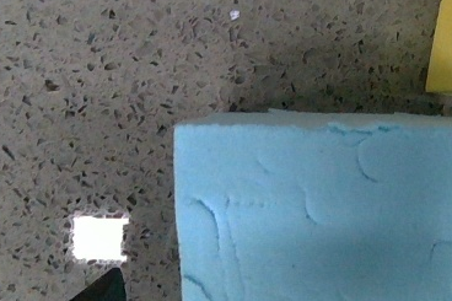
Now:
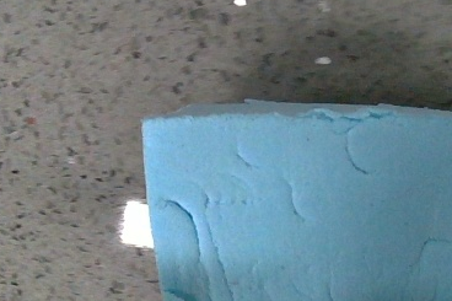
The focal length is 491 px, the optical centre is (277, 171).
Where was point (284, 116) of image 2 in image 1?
moved
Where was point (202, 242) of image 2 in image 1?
moved
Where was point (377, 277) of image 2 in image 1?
moved
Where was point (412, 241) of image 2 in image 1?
moved
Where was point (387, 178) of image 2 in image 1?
moved
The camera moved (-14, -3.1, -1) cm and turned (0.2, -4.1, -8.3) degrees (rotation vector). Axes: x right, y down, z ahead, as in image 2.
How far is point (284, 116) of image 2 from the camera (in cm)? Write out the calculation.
Match in image 1: it moved, so can't triangulate
Depth by eye: about 6.7 cm
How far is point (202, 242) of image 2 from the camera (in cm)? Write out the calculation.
Match in image 1: it moved, so can't triangulate
Depth by eye: about 6.8 cm
